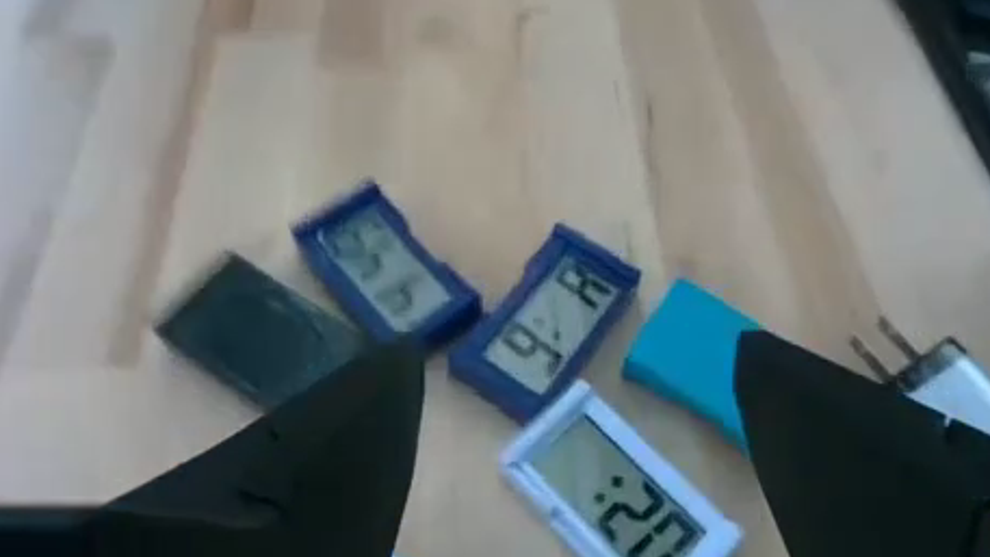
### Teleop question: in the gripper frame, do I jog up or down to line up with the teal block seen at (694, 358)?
down

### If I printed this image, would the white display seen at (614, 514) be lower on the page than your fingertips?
yes

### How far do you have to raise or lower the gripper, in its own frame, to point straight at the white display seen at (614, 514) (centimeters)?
8.3 down

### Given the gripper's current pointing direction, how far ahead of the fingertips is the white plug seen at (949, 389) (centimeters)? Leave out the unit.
7.7

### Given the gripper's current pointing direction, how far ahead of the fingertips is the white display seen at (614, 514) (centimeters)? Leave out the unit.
5.8

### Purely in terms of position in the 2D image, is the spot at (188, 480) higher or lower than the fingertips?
lower

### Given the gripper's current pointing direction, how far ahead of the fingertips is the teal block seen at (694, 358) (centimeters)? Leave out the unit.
9.3

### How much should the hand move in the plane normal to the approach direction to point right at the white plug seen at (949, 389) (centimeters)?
11.3 to the right, 5.5 down

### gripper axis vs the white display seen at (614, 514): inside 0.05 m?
no

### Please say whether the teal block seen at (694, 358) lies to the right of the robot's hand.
yes

